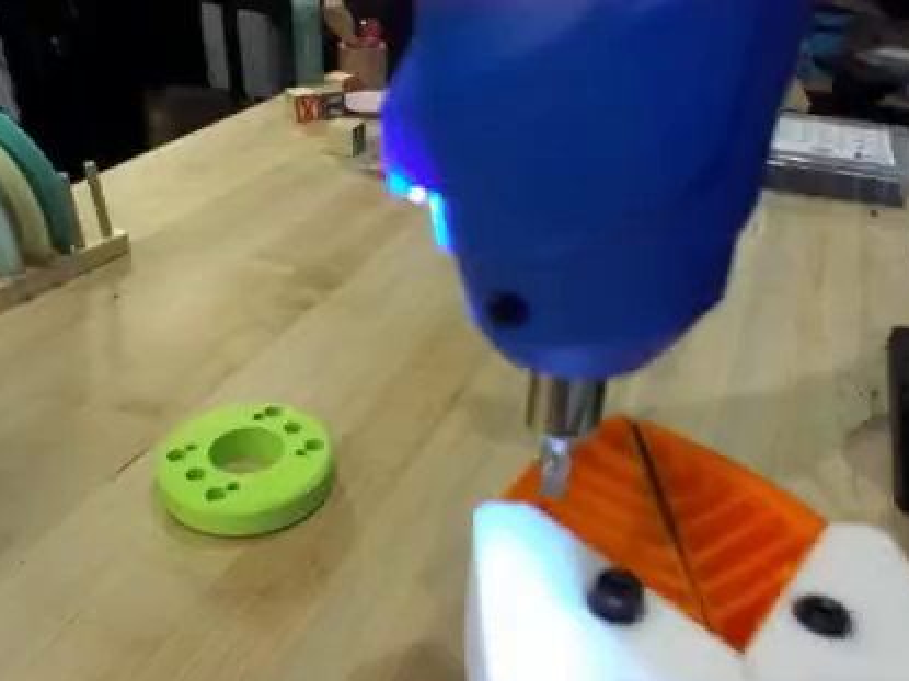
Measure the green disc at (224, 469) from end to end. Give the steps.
Physical size: about 8.5 cm
Edges: (158, 469), (331, 469)
Size in pixels = 331 - 158 = 173 px
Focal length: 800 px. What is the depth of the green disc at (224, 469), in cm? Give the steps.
Distance = focal length * physical size / size in pixels = 800 * 8.5 / 173 = 39.3 cm
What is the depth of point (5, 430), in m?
0.445
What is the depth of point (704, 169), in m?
0.088
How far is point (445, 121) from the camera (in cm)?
8.8
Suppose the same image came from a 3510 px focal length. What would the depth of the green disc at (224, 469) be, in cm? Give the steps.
Distance = focal length * physical size / size in pixels = 3510 * 8.5 / 173 = 172.5 cm
